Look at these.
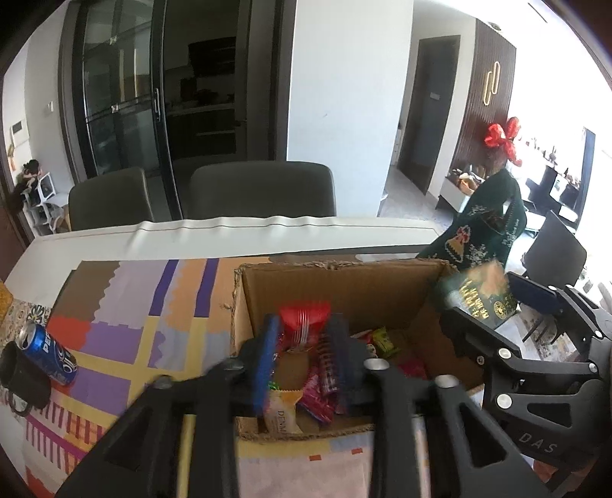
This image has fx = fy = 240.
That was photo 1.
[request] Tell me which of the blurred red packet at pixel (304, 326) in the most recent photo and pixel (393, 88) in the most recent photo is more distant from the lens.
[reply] Probably pixel (393, 88) in the most recent photo.
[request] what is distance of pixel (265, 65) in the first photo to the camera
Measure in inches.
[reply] Looks like 37.2 inches.
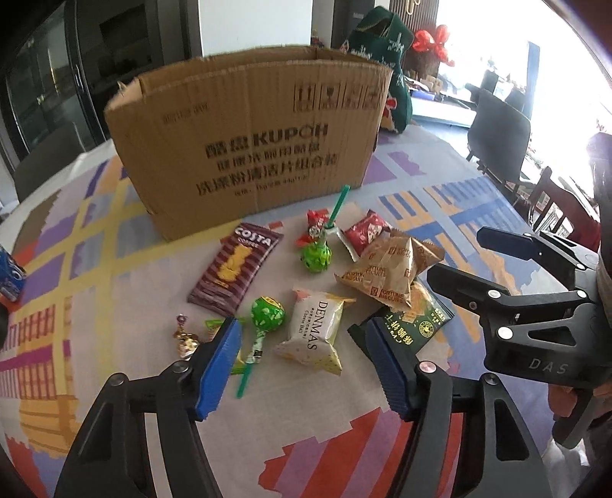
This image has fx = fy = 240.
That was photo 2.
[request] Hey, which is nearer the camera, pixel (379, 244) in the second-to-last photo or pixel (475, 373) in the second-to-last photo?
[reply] Pixel (475, 373) in the second-to-last photo is closer to the camera.
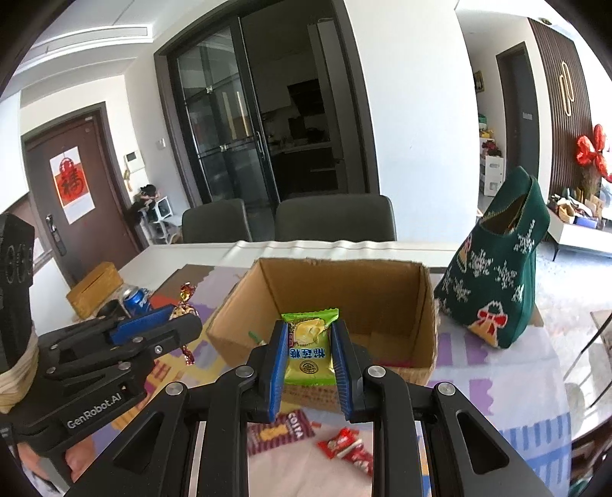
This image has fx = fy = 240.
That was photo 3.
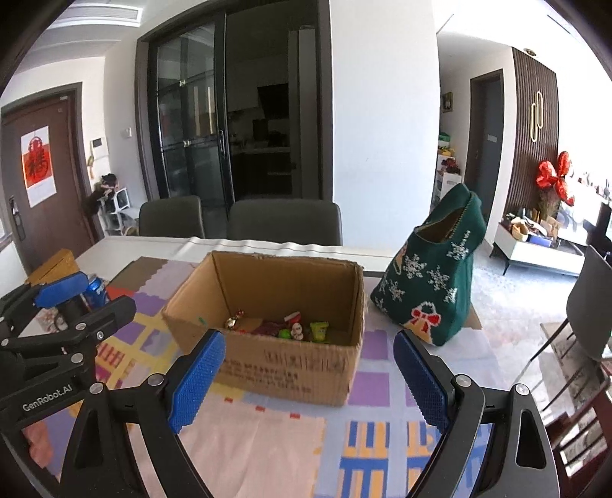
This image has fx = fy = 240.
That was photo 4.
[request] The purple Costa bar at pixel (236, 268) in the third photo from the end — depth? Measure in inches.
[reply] Depth: 7.5 inches.
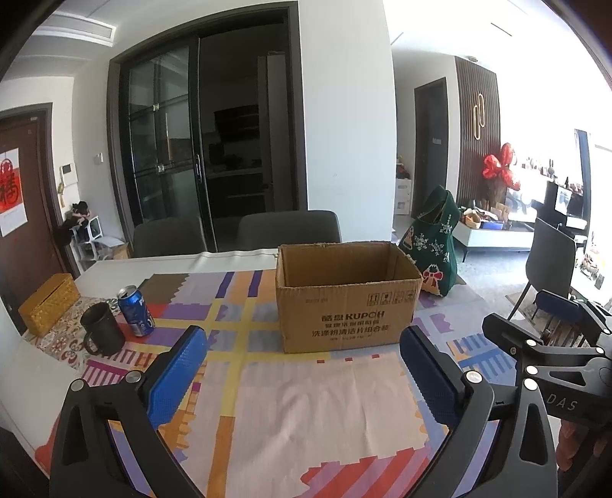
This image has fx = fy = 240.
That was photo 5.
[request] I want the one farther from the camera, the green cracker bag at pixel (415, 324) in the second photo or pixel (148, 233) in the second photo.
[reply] Pixel (148, 233) in the second photo.
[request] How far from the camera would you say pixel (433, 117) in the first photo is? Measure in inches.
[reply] It's 92.8 inches away.
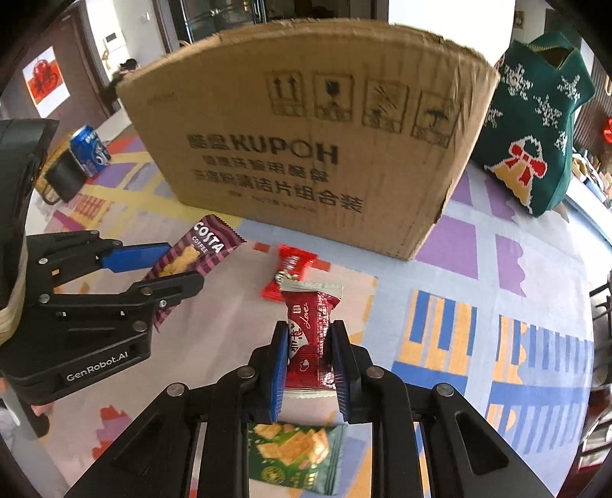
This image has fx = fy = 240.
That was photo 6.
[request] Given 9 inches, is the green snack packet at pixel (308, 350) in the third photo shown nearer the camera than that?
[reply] yes
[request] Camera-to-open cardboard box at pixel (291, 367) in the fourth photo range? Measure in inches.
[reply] Its depth is about 9.0 inches.
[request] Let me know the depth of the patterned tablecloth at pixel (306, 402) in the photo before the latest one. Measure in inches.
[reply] The patterned tablecloth at pixel (306, 402) in the photo before the latest one sits about 12.3 inches away.
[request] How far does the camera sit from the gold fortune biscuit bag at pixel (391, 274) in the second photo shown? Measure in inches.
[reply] It's 6.4 inches away.
